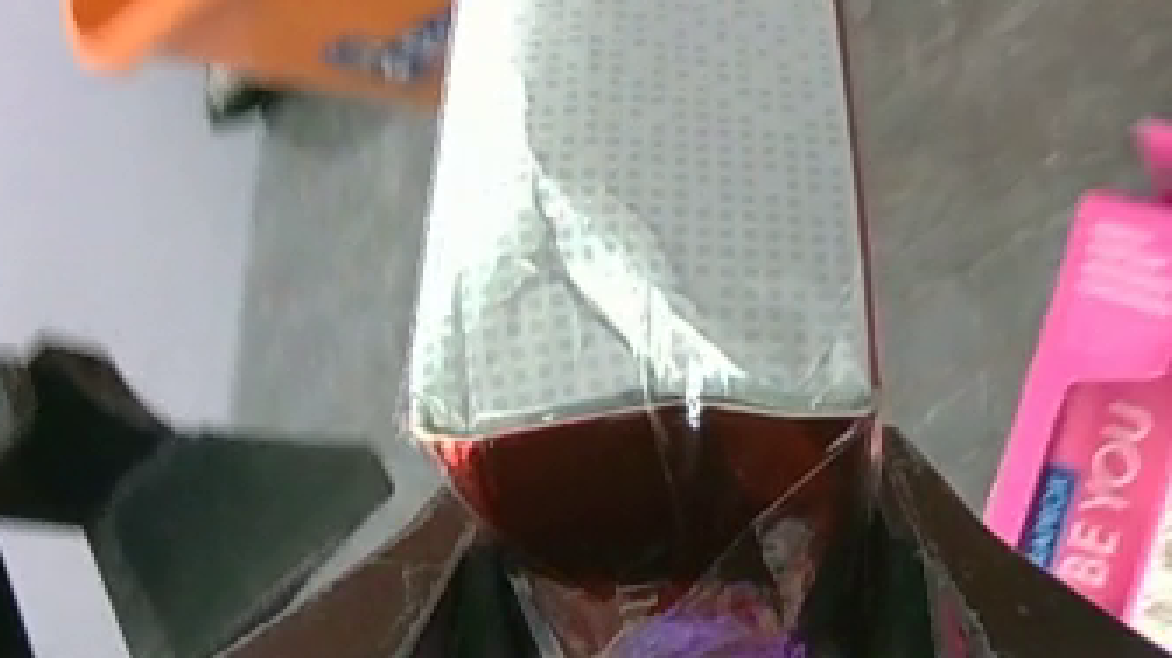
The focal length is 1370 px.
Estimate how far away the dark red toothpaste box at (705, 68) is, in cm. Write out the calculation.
Real span ≈ 3.6 cm
Edge pixels: (449, 68), (848, 68)
Apparent span = 848 - 449 = 399 px
Distance from the camera = focal length · real span / apparent span = 1370 · 3.6 / 399 = 12.4 cm
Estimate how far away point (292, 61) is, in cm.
48.5
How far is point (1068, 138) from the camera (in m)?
0.357
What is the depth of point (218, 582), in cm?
29.8
